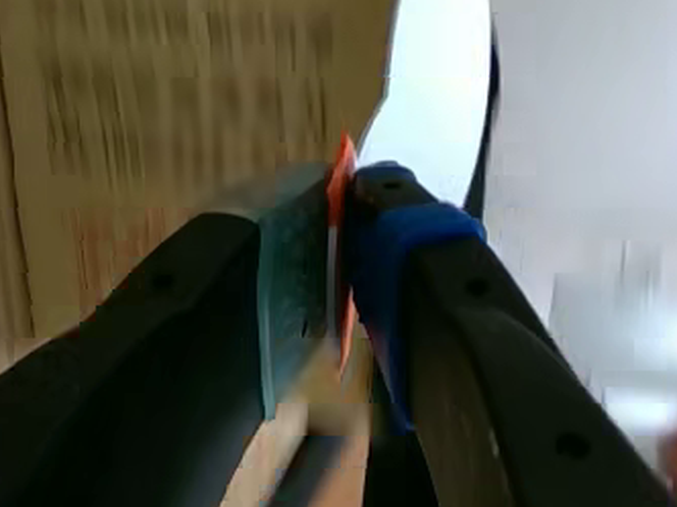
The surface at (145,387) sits 0.077 m from the camera.
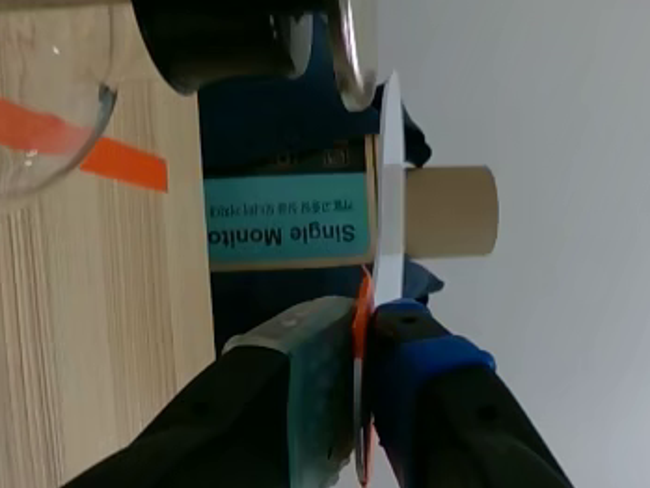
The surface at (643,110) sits 1.051 m from the camera.
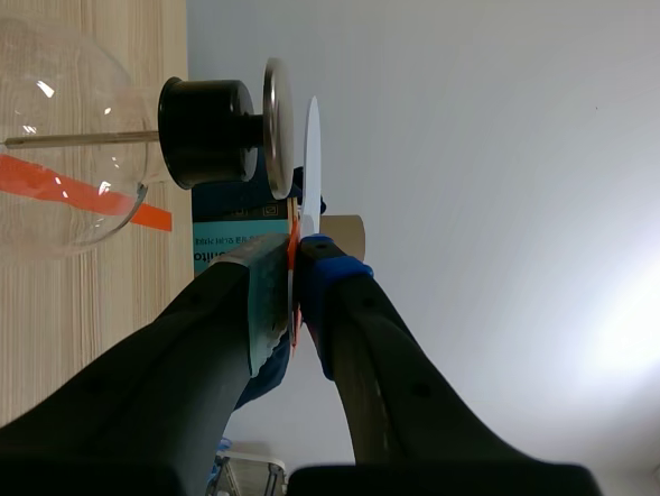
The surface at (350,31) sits 0.914 m from the camera.
